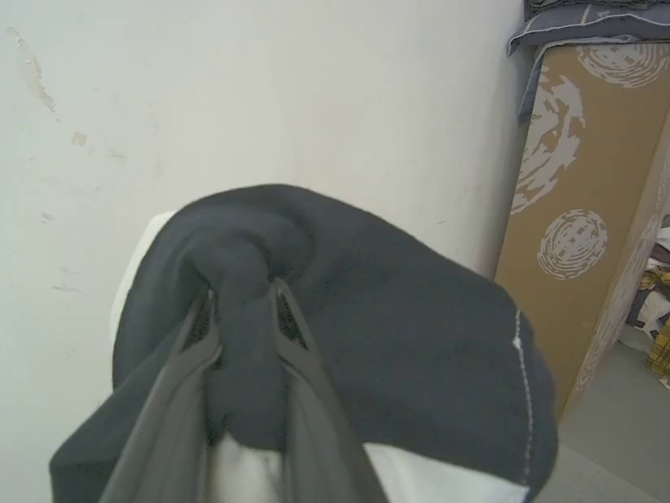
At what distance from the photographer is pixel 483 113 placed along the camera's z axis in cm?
94.1

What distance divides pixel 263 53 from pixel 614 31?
656 millimetres

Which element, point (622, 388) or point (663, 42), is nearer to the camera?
point (663, 42)

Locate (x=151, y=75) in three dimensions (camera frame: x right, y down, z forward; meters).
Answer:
(-0.205, -0.198, 0.416)

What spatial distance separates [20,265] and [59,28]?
9.80 inches

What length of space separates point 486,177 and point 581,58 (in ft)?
1.001

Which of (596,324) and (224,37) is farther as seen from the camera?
(596,324)

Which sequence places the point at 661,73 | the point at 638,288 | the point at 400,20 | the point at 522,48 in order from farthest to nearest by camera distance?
1. the point at 638,288
2. the point at 522,48
3. the point at 661,73
4. the point at 400,20

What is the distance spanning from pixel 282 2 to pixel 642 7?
2.086 ft

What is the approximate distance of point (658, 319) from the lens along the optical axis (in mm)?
1390

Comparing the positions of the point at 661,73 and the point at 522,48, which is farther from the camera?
the point at 522,48

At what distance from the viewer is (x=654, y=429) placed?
1210mm

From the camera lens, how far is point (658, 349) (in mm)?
1407

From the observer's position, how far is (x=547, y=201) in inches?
39.42

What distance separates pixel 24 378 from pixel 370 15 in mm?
687

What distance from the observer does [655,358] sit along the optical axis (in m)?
1.423

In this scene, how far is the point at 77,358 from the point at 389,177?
1.953 ft

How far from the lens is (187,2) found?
16.41 inches

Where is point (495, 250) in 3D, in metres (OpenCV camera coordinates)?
(0.440, -0.004, 1.227)

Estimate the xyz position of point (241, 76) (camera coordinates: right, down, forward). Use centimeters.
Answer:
(-11.8, -22.5, 49.6)

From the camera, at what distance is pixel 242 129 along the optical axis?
1.716 ft

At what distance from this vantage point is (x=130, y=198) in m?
0.441

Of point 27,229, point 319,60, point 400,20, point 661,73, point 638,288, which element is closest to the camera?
point 27,229
